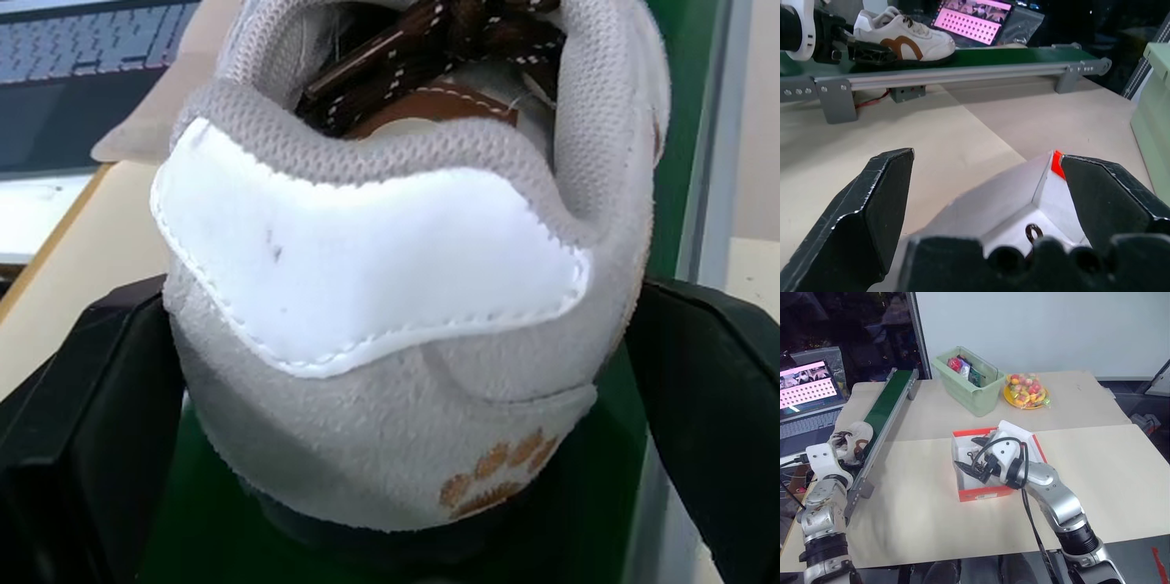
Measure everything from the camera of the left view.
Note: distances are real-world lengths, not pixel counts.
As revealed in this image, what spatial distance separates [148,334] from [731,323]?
0.071 m

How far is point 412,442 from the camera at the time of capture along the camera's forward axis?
76mm

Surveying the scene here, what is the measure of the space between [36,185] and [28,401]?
375 mm

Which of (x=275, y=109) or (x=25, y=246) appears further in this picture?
(x=25, y=246)

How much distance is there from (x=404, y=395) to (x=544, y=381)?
18 millimetres

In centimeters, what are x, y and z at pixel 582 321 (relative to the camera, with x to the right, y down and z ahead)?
(2.2, 0.3, 7.1)

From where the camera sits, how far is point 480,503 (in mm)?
88

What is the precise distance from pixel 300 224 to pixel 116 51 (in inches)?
18.54

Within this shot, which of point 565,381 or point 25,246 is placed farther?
point 25,246

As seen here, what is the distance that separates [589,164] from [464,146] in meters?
0.017

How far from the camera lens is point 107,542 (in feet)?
0.211

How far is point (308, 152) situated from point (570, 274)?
0.029 meters

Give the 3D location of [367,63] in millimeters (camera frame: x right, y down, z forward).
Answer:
(-3, -32, 85)

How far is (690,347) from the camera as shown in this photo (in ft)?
0.267

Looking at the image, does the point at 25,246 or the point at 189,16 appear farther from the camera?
the point at 189,16

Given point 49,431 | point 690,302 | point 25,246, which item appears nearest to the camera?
point 49,431

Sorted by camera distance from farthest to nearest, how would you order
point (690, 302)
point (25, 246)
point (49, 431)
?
point (25, 246) > point (690, 302) > point (49, 431)

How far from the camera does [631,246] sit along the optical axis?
0.069 meters

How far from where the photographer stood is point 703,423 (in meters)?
0.078

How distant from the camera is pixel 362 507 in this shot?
3.24 inches

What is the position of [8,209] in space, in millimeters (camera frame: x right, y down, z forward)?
(-237, -52, 369)

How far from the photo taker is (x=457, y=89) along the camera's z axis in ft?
0.305

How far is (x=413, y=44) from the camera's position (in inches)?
3.43
